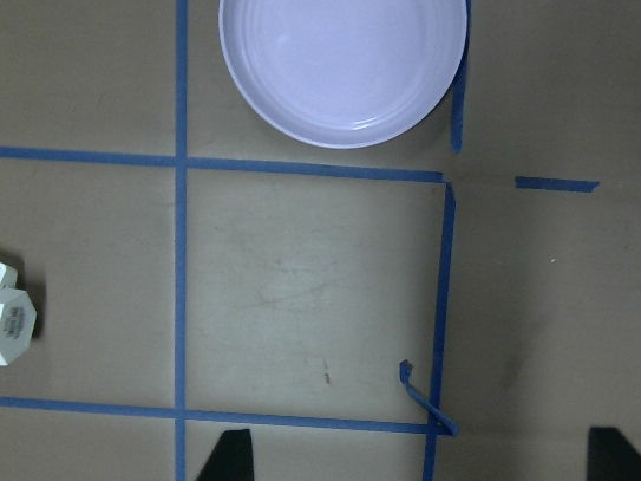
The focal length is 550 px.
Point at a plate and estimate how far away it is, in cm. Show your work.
Pixel: (342, 43)
Endpoints: (222, 50), (462, 50)
Size in the image = 462 - 222 = 240 px
Physical size ≈ 19.8 cm
Distance = focal length * physical size / size in the image = 550 * 19.8 / 240 = 45.4 cm
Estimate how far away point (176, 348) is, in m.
0.516
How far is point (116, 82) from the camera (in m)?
0.479
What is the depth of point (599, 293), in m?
0.503
